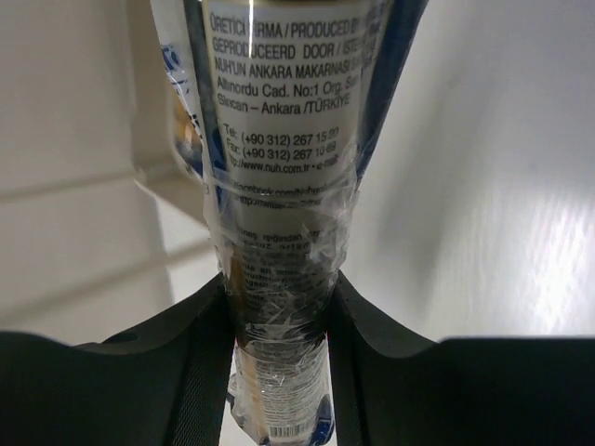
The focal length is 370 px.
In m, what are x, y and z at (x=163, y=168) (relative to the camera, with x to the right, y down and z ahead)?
(-0.155, -0.067, 0.421)

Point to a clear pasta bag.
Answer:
[279,139]

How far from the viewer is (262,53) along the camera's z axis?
6.0cm

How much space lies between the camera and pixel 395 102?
265 millimetres

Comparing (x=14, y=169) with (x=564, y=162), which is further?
(x=14, y=169)

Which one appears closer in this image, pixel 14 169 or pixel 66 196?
pixel 14 169

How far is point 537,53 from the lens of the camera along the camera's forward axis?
0.20 metres

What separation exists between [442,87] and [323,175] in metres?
0.20

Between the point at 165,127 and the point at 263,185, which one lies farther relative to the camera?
the point at 165,127

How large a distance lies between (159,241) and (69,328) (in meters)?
0.18

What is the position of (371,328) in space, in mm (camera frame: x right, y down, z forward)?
(16, 23, 80)

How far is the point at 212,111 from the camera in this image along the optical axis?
0.07m

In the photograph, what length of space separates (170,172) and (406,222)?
27.6cm

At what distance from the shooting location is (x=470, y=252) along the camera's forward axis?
0.846ft

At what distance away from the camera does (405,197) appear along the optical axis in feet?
0.92

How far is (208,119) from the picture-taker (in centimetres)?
7.4

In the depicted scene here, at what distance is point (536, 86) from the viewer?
0.671 ft

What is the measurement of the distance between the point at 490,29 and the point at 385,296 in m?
0.21
